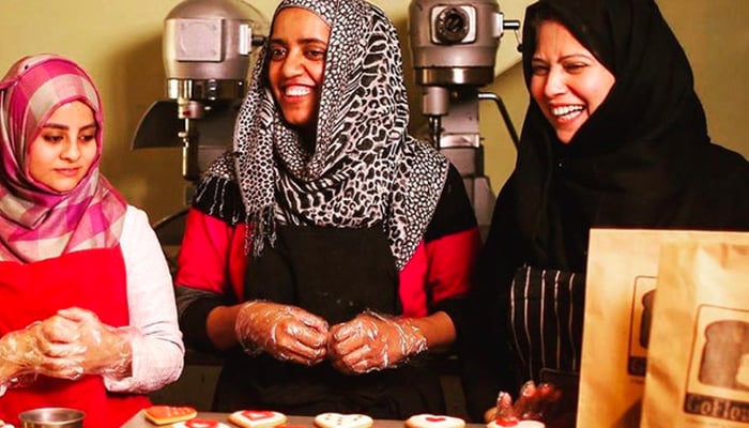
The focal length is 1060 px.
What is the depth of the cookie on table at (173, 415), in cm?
151.9
